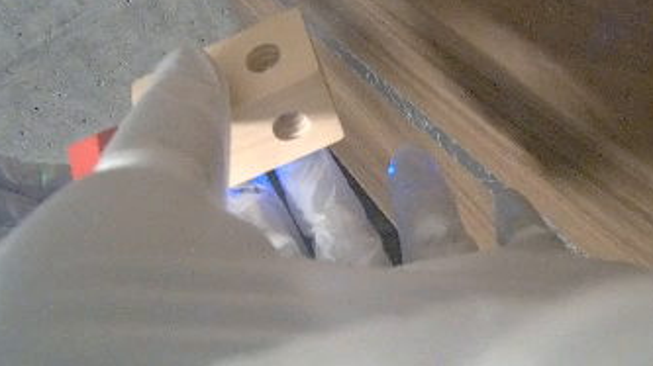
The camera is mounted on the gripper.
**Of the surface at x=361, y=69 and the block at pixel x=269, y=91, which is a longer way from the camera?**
the surface at x=361, y=69

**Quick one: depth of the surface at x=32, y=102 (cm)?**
71.5 centimeters

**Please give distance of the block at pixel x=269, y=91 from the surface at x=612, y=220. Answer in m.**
0.151 meters

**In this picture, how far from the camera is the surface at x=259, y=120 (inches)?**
5.1 inches

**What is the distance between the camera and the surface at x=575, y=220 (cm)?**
20.1 centimeters

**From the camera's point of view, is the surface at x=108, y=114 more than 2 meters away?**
no

